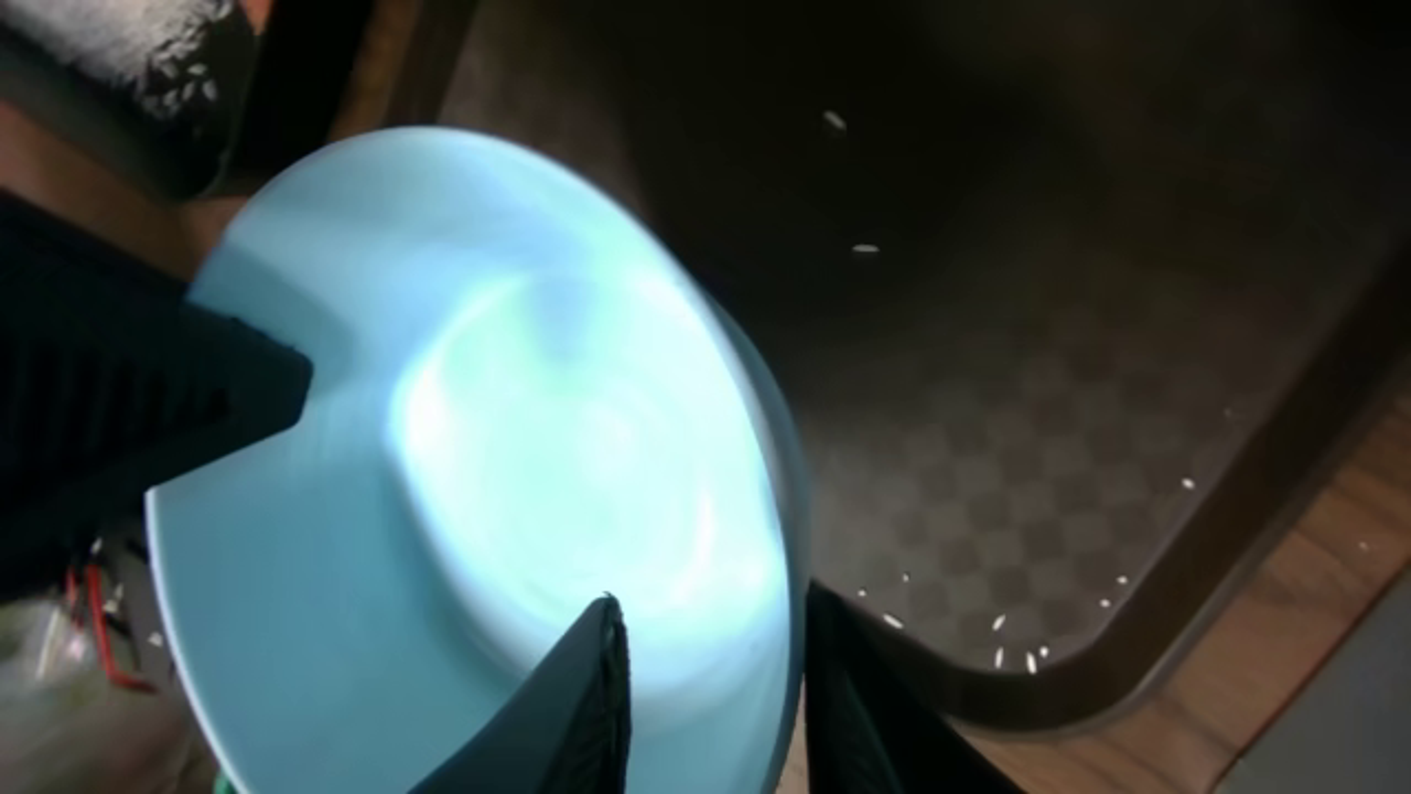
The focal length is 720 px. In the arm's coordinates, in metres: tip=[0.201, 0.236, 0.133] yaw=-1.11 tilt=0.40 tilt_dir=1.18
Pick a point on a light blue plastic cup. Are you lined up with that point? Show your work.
Light blue plastic cup: pixel (536, 459)
Spot straight below the gripper: (748, 569)
Error right in the image ≈ -0.045 m
Error up in the image ≈ 0.015 m
Image right, in the arm's axes = (cos(yaw), sin(yaw)) = (cos(-1.11), sin(-1.11)) = (0.445, -0.896)
Image up, in the arm's axes = (-sin(yaw), cos(yaw)) = (0.896, 0.445)
Move = error right × image right + error up × image up = -0.045 × (0.445, -0.896) + 0.015 × (0.896, 0.445) = (-0.007, 0.047) m
Goal = tip + move = (0.201, 0.236) + (-0.007, 0.047) = (0.194, 0.283) m
Length of the move = √((-0.007)² + 0.047²) = 0.048 m
Lined up (within 0.02 m)? 0.048 ≥ 0.02, so no
